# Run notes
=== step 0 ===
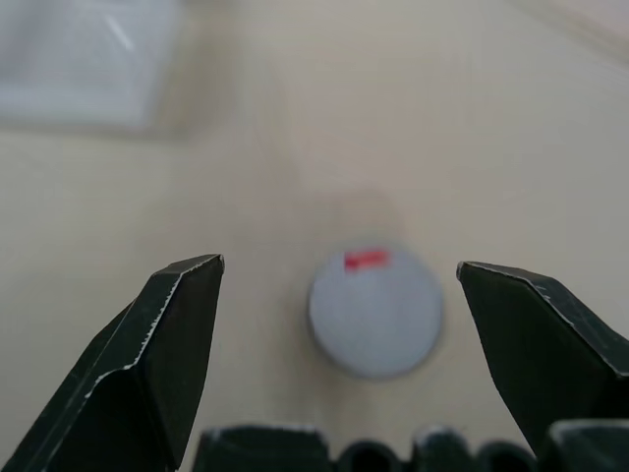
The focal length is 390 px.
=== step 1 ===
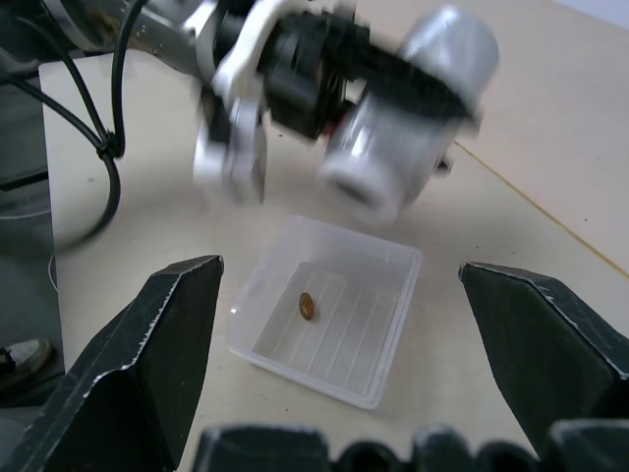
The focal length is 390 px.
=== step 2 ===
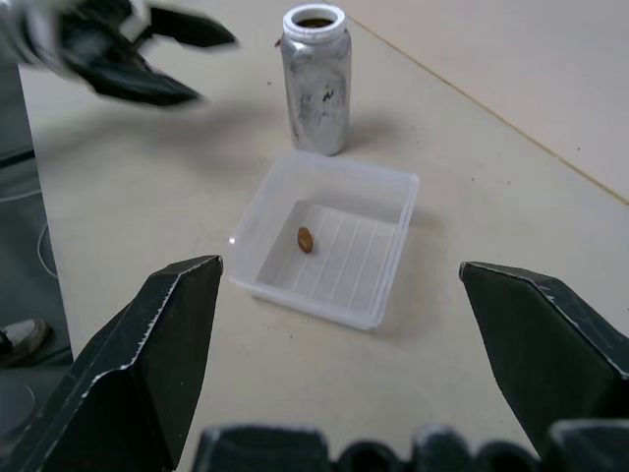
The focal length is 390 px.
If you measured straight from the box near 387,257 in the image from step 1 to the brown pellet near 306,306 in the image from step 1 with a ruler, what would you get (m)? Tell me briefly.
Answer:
Best guess: 0.076m.
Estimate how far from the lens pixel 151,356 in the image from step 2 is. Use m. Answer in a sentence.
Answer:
Its depth is about 0.062m.
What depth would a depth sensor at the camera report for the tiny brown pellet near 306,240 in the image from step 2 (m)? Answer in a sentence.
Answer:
The tiny brown pellet near 306,240 in the image from step 2 sits about 0.276m away.
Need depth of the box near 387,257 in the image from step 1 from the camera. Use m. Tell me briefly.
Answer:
Approximately 0.302m.
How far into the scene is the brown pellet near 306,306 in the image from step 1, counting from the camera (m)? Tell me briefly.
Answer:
Roughly 0.275m from the viewpoint.
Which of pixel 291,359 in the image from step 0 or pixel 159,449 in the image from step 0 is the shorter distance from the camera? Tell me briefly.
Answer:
Pixel 159,449 in the image from step 0.
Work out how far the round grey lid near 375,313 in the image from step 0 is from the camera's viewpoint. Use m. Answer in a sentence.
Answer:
It's 0.129m away.
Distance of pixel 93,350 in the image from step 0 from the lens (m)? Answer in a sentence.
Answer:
It's 0.060m away.
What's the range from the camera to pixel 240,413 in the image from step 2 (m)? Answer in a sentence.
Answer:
The camera is 0.216m from pixel 240,413 in the image from step 2.
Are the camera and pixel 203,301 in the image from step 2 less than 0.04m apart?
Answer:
No
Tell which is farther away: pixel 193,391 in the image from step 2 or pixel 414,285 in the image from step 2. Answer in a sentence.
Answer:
My answer is pixel 414,285 in the image from step 2.
